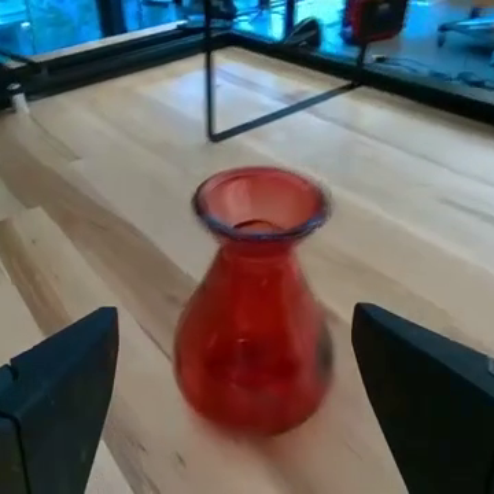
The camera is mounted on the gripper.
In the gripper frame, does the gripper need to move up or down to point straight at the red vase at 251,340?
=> down
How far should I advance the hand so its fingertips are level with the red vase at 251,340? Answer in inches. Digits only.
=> 1.5
